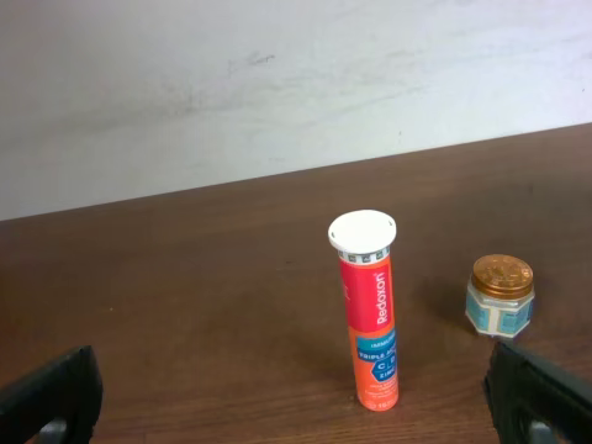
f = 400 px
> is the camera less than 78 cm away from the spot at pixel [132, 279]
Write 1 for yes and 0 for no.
1
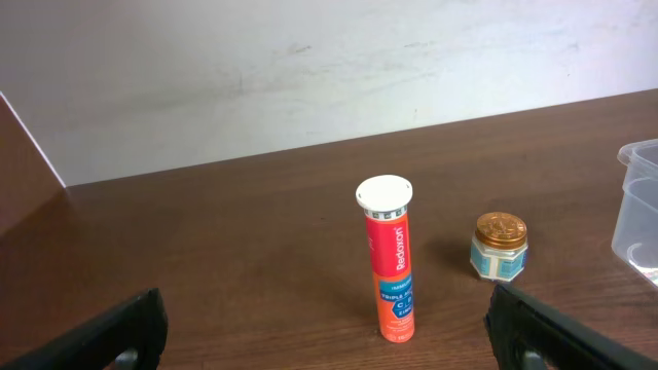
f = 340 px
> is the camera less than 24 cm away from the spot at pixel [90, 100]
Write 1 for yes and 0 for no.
0
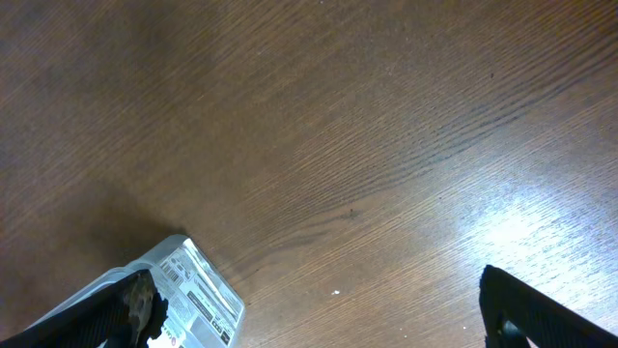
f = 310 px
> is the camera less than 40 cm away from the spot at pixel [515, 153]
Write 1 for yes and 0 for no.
1
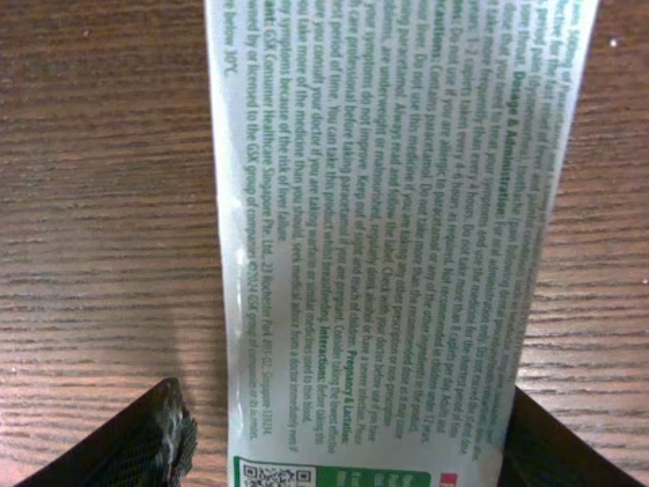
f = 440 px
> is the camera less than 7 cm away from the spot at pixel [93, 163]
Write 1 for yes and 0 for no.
0
